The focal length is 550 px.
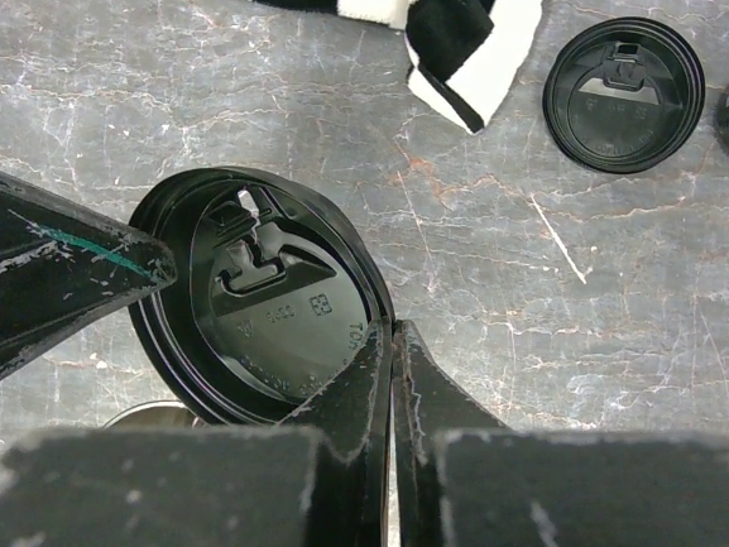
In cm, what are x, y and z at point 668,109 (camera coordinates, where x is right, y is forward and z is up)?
(18.8, 32.2, 10.1)

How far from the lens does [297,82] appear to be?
0.364 metres

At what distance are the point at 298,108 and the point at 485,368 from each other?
21.2 cm

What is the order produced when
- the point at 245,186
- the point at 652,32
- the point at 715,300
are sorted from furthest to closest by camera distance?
the point at 715,300, the point at 652,32, the point at 245,186

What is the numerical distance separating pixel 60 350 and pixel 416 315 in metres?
0.236

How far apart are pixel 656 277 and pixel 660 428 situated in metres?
0.101

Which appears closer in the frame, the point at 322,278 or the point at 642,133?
the point at 322,278

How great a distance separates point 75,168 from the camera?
0.371 meters

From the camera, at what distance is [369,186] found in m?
0.361

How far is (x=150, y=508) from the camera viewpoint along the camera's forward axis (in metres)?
0.032

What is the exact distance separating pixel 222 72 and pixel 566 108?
22.5 centimetres

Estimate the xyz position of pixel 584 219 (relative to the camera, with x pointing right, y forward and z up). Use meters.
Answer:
(0.147, 0.354, 0.036)

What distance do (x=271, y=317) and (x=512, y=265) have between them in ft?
0.729

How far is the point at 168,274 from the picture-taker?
0.172 meters

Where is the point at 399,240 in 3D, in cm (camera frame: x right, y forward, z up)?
(2.4, 36.0, 2.2)

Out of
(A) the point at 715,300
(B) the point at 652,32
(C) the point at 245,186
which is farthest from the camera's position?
(A) the point at 715,300

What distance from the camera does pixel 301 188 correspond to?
0.511ft

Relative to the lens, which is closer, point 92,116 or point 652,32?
point 652,32

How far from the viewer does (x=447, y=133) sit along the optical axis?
1.177 ft

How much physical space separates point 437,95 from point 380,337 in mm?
253

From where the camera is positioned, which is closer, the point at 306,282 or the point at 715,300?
the point at 306,282

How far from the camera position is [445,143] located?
1.177 feet

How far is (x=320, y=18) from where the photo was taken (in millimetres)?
363
